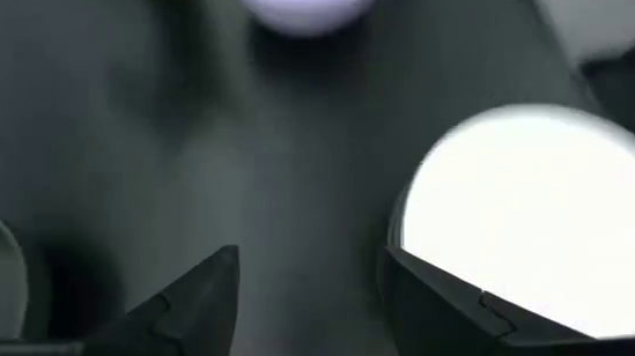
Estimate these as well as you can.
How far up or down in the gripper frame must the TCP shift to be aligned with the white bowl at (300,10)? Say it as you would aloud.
up ninety-five millimetres
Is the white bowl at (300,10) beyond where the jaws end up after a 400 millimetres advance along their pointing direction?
no
